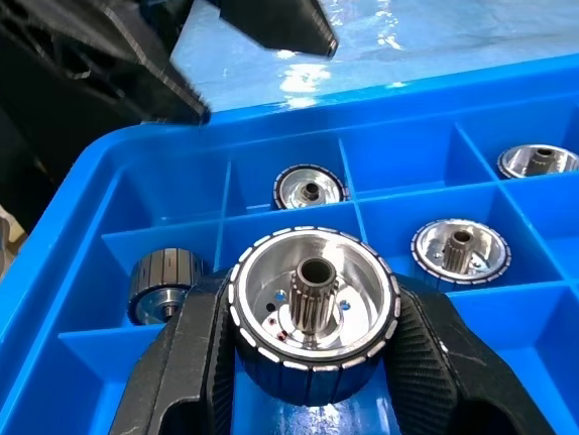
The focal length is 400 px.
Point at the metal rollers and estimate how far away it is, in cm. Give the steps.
Pixel: (311, 310)
Opposite edges: (314, 228), (314, 405)
Apparent size = 405 − 228 = 177 px
Actual size ≈ 3.6 cm
Depth = focal length × actual size ÷ apparent size = 400 × 3.6 ÷ 177 = 8.1 cm
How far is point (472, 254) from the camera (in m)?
0.140
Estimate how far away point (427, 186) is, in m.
0.185
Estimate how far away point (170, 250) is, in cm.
14.8
